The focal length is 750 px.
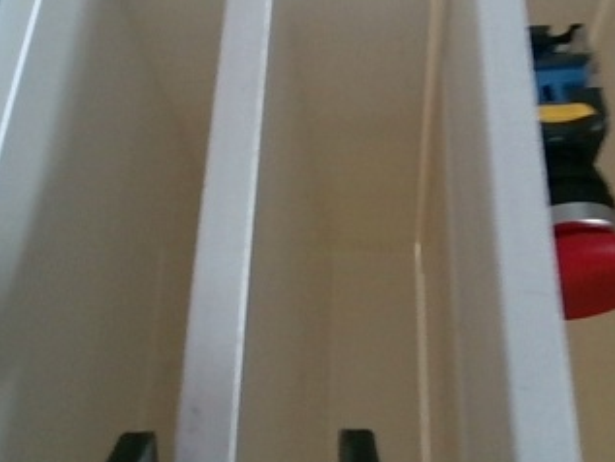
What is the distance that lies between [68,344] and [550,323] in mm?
149

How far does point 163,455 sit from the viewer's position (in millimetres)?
291

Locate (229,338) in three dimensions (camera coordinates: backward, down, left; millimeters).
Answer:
(-156, 22, 16)

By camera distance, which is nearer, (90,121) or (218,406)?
(218,406)

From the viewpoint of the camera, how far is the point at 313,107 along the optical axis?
32.5cm

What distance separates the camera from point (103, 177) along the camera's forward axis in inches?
10.24

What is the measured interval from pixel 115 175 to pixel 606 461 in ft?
0.714

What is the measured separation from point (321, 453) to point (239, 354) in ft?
0.568

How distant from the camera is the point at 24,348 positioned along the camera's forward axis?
0.667 ft

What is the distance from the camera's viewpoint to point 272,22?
0.204 metres

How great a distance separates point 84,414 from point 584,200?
169 mm

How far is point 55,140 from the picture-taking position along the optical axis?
220 millimetres

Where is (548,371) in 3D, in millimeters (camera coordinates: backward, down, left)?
(-147, 27, -46)

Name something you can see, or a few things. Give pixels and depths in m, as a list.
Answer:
- red-capped button [600, 266]: 0.177 m
- white drawer lip [222, 278]: 0.161 m

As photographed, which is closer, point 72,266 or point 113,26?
point 72,266

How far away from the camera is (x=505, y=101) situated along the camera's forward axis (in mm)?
173

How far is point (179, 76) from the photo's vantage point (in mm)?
319

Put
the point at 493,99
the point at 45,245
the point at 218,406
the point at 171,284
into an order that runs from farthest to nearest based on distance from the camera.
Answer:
the point at 171,284 → the point at 45,245 → the point at 493,99 → the point at 218,406
